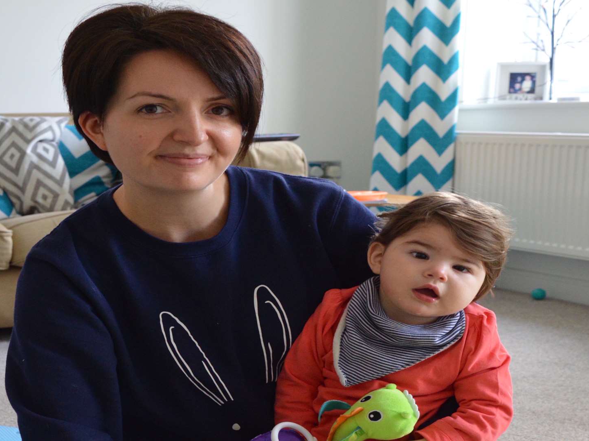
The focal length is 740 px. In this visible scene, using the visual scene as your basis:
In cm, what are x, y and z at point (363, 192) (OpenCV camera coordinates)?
(27, -11, 293)

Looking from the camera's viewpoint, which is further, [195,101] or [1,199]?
[1,199]

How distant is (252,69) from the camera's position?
99 cm

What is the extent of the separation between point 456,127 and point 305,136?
3.10ft

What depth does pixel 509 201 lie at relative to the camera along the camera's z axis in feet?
10.9

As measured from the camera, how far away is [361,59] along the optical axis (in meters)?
4.24

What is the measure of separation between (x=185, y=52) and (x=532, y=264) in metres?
2.79

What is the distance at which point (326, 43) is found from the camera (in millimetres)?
4185

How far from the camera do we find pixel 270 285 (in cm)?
109

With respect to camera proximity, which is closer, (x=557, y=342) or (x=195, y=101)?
(x=195, y=101)

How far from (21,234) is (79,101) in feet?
5.30

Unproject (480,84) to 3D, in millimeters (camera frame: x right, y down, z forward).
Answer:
(922, -674, 3724)

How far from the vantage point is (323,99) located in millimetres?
4232

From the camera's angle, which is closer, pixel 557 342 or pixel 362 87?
pixel 557 342

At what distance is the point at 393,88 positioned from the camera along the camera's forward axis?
11.8 feet

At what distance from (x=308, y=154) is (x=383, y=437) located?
3.35m

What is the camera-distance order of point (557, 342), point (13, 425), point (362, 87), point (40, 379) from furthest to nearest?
point (362, 87)
point (557, 342)
point (13, 425)
point (40, 379)

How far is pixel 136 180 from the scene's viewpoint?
39.1 inches

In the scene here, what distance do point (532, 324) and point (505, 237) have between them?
1883 mm

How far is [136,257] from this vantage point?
1.02 meters

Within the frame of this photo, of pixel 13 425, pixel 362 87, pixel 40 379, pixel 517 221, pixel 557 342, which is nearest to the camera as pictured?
pixel 40 379

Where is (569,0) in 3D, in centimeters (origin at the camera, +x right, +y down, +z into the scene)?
(124, -100, 341)

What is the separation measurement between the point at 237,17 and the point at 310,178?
289 centimetres
